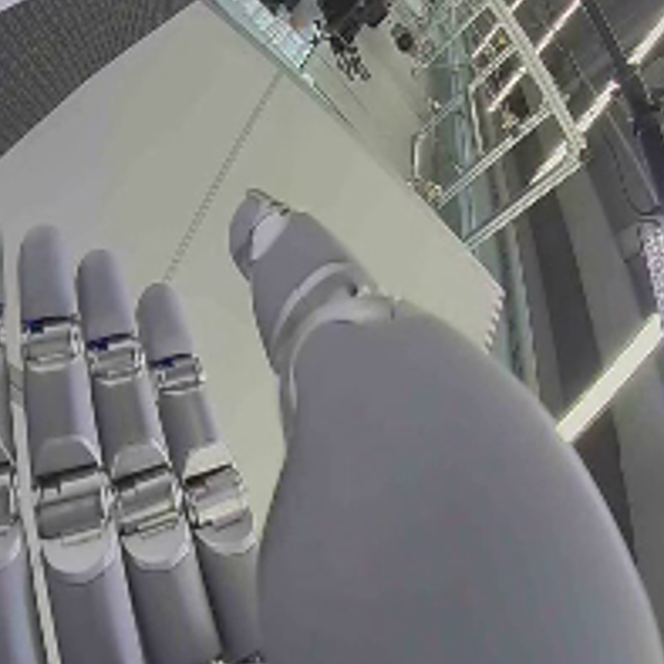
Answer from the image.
Please tell me the depth of the spot at pixel [578, 375] as seen from the camera. Use cm.
Answer:
243.6 cm
Looking at this photo, what's the depth of the spot at pixel [187, 21], in cm?
Answer:
102.4 cm
Depth reading at the spot at pixel [173, 160], in cm?
Answer:
101.8 cm
Measured from the camera, is the spot at pixel [129, 160] farther than the spot at pixel [284, 102]? Return a boolean.
Answer:
false
Estimate the distance between the camera and the spot at pixel [190, 197]. Use cm.
Answer:
103.6 cm
Depth estimate for the spot at pixel [244, 146], please. Use cm.
Answer:
109.6 cm
